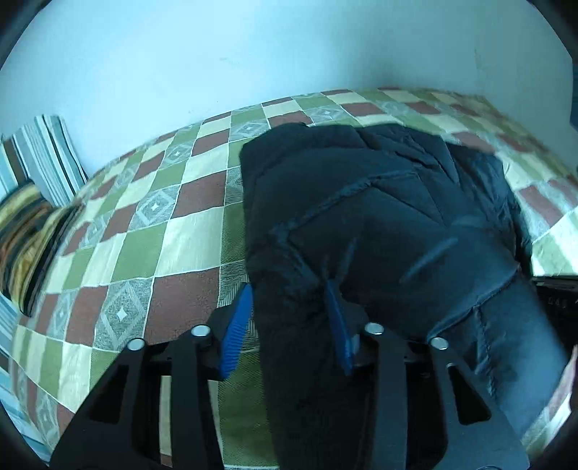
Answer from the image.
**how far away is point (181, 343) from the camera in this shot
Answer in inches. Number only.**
2.6

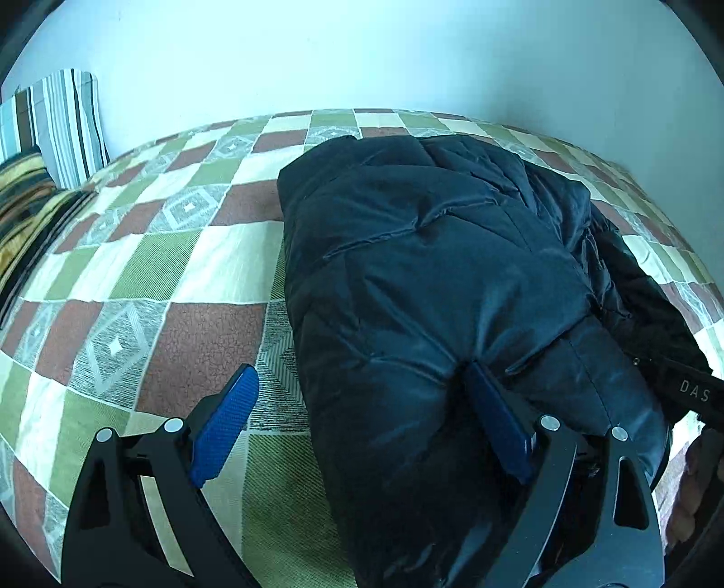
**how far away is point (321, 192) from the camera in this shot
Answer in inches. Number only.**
7.2

